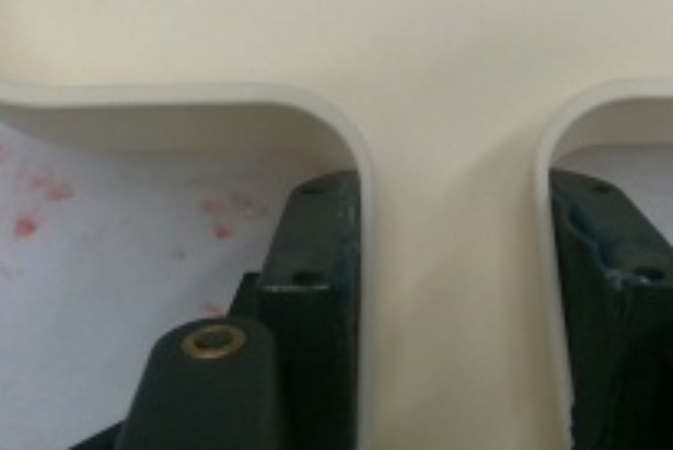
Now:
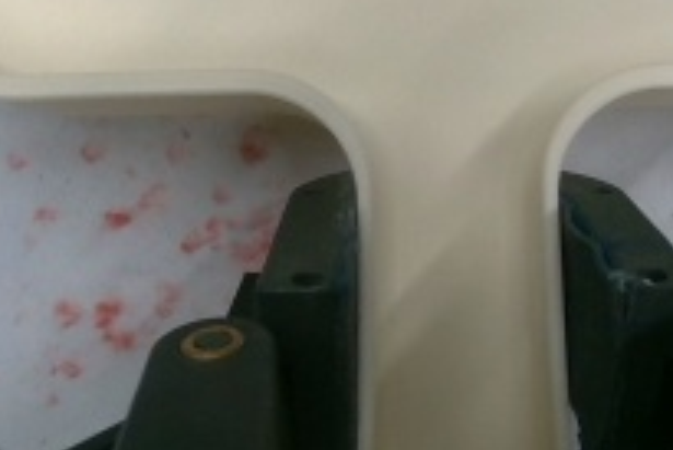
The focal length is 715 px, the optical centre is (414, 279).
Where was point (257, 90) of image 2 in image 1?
moved
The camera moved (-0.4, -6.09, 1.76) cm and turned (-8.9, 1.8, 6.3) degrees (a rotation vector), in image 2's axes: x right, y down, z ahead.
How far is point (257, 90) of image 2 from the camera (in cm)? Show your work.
Same point in image 1: it moved, so can't triangulate
Depth ≈ 8.5 cm
